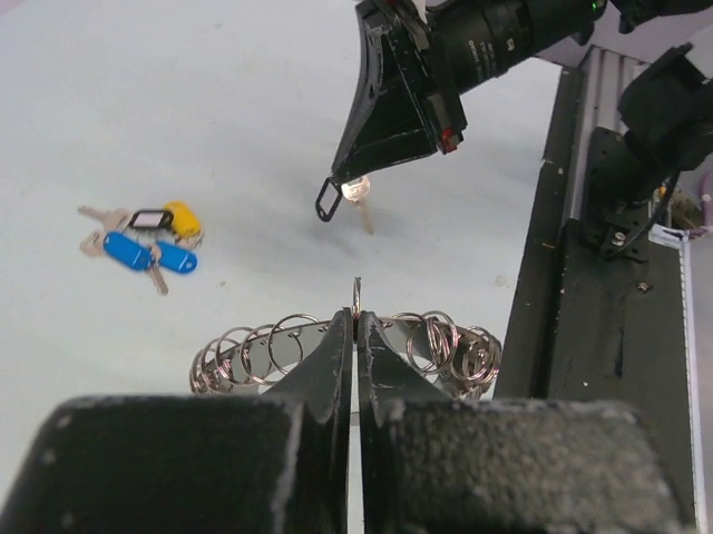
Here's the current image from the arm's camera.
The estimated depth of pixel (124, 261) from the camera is 14.7 inches.
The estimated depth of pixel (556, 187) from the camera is 19.8 inches.
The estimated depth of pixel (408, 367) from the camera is 3.9 inches.
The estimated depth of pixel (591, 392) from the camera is 14.2 inches.
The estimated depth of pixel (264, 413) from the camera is 1.3 inches.
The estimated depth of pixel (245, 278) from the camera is 15.2 inches.
